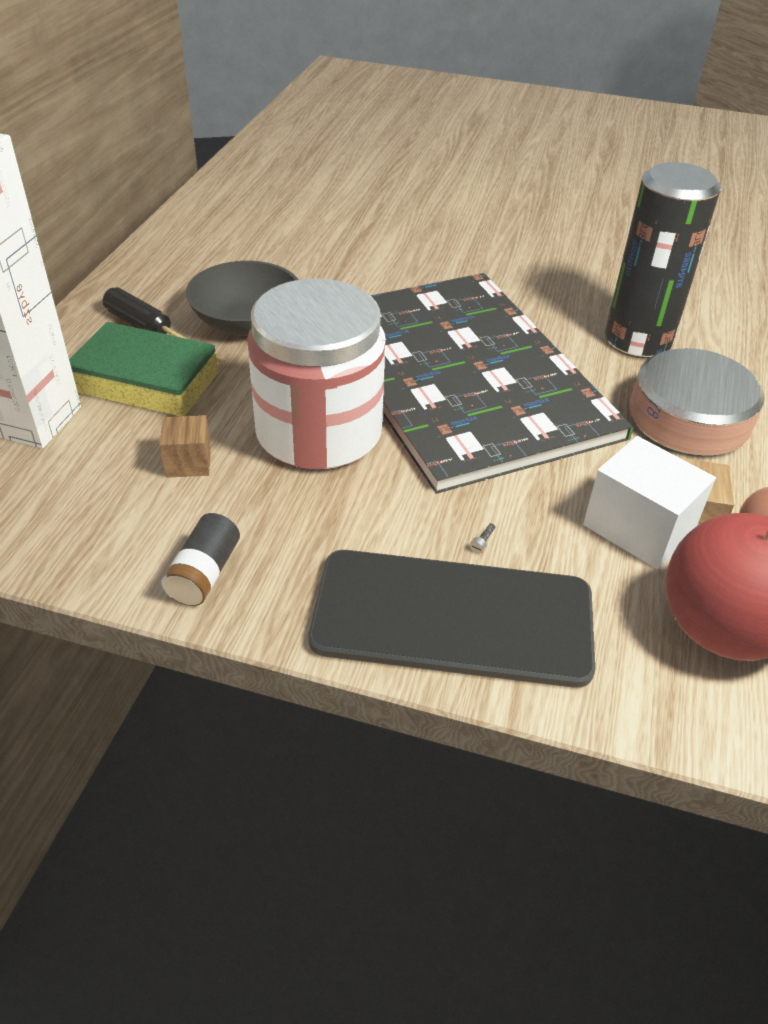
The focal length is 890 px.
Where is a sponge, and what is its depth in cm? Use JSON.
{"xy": [144, 368], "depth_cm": 61.4}
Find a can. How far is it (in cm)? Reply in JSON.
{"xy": [696, 401], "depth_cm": 59.1}
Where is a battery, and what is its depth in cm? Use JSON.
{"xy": [201, 559], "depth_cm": 49.1}
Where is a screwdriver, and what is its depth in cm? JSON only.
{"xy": [139, 313], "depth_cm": 67.8}
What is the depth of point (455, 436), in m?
0.593
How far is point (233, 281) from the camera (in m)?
0.717
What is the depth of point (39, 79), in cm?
93.8
